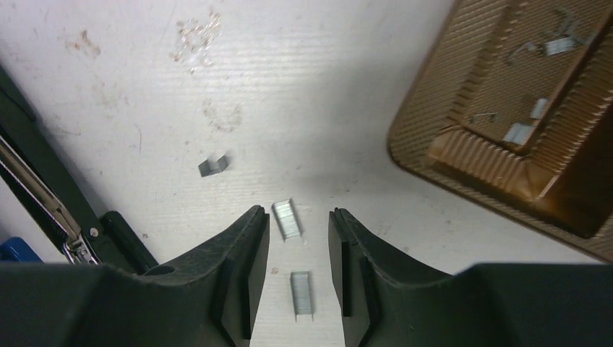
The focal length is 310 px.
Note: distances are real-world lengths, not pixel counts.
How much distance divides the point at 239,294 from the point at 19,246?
0.232 m

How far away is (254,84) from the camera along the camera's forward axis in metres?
0.188

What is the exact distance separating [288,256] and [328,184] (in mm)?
59

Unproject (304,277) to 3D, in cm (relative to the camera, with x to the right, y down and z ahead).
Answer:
(0.0, 7.4, 22.1)

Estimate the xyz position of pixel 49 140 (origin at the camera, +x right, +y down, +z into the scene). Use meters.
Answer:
(-0.168, -0.021, 0.204)

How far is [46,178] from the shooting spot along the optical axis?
0.187 m

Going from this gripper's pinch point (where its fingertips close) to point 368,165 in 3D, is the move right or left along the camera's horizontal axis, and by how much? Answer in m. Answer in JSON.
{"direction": "right", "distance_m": 0.043}

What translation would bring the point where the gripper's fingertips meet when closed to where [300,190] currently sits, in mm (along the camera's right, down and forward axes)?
(1, -7, 55)

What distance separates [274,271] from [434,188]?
0.122 m

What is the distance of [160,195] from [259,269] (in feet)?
0.378

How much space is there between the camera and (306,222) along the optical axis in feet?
0.689

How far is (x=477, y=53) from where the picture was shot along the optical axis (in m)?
0.132

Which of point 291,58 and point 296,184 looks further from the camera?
point 296,184

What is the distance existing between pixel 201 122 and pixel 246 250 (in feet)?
0.400

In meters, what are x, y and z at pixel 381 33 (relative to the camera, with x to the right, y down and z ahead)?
(0.044, -0.079, 0.177)

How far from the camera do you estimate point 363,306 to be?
0.244ft

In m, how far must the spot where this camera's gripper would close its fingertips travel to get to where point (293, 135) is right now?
0.062

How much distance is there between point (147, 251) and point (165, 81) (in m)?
0.119

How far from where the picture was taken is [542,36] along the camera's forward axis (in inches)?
6.74

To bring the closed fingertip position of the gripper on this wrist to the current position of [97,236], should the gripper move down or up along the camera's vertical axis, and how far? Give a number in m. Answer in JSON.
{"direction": "down", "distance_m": 0.022}

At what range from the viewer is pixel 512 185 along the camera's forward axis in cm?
18.7

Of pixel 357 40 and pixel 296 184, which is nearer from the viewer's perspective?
pixel 357 40

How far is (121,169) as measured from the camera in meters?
0.207

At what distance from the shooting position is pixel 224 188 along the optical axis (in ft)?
0.678
